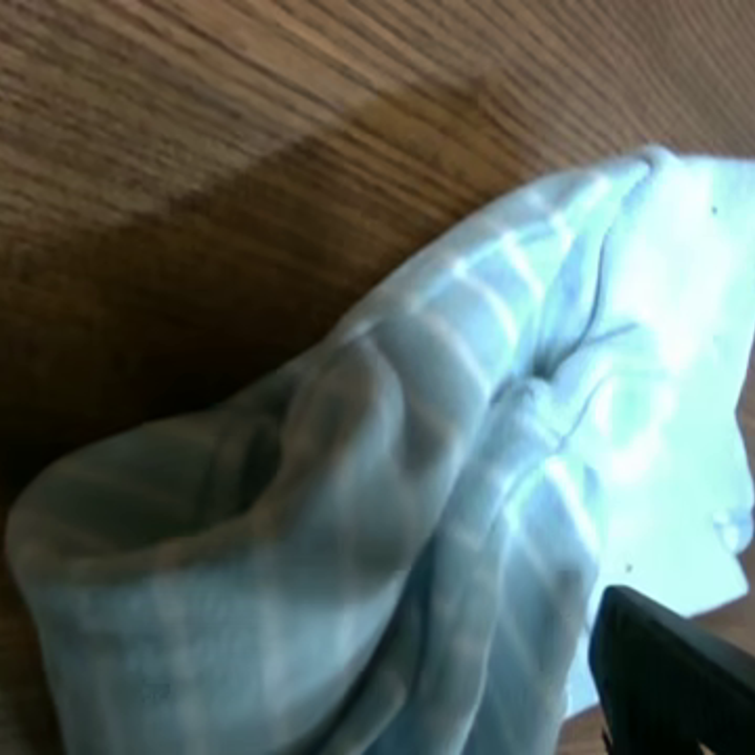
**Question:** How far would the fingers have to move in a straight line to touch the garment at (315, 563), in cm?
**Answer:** 1.5 cm

